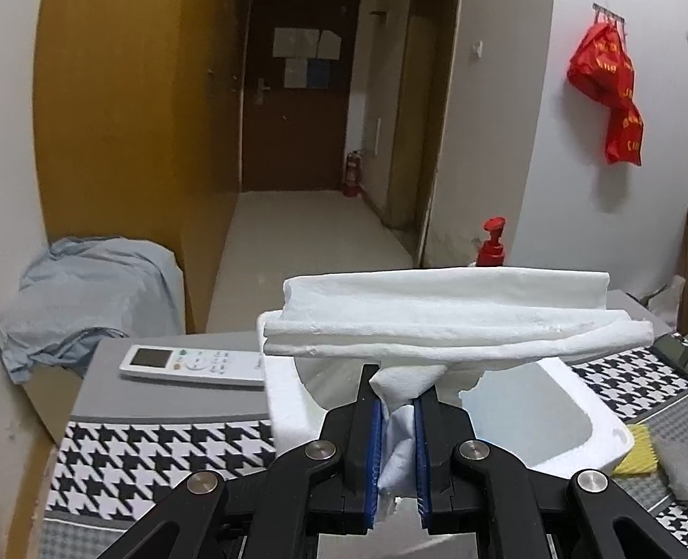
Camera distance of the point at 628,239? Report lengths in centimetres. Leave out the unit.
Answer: 154.4
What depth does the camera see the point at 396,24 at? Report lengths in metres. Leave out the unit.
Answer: 2.541
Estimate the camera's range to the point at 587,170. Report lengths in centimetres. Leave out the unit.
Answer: 131.9
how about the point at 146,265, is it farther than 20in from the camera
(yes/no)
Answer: Yes
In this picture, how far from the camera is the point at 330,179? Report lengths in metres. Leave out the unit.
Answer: 3.830
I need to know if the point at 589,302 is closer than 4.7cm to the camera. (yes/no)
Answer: No
